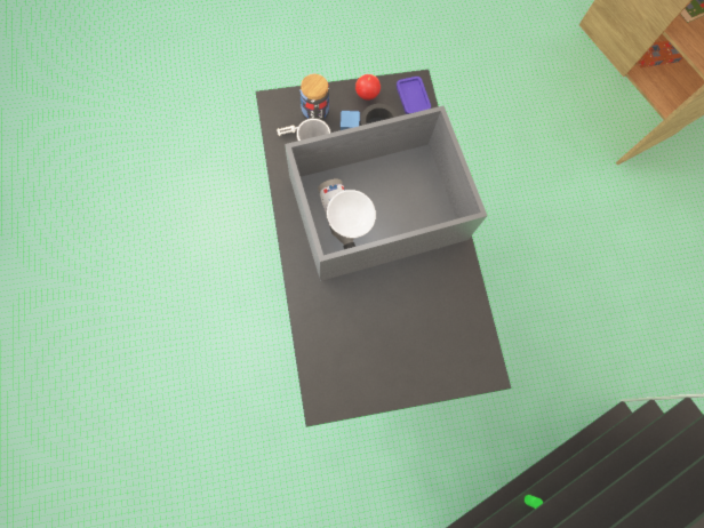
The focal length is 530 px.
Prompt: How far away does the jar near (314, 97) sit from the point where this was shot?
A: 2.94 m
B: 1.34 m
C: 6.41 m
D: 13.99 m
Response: B

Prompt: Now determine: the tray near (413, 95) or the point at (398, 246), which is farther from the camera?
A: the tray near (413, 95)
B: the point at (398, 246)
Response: A

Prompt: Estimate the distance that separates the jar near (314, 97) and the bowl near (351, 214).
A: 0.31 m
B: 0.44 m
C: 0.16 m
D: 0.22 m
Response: A

